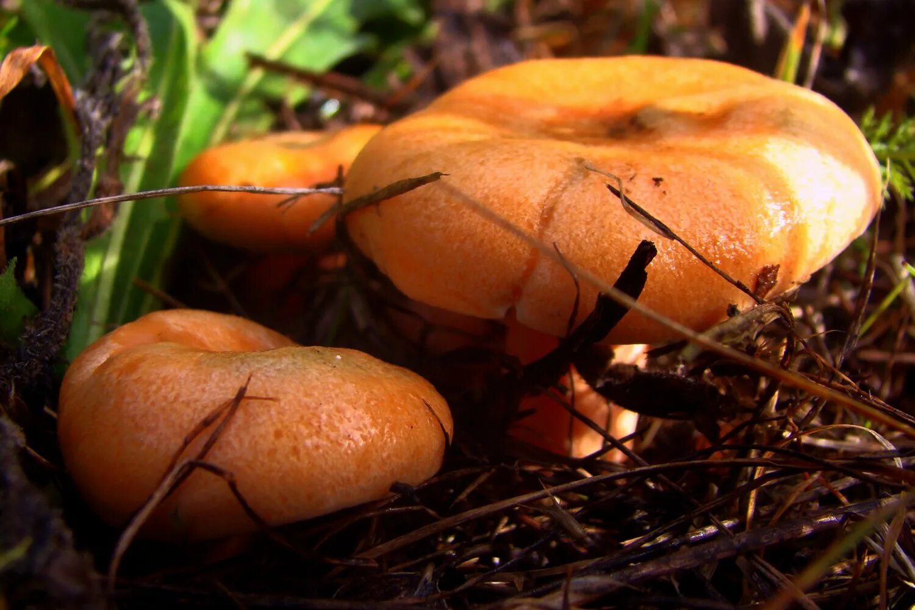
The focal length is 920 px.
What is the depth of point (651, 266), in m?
0.127
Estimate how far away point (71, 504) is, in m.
0.129
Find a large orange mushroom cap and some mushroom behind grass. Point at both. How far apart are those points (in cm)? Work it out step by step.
Large orange mushroom cap: at (663, 163), depth ≈ 13.7 cm
Mushroom behind grass: at (263, 439), depth ≈ 11.5 cm
Gap across the image ≈ 6.6 cm
Depth gap = 13.7 − 11.5 = 2.2 cm
Total distance = √(gap across the image² + depth gap²) = √(6.6² + 2.2²) = 7.0 cm
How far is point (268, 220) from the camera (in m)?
0.178
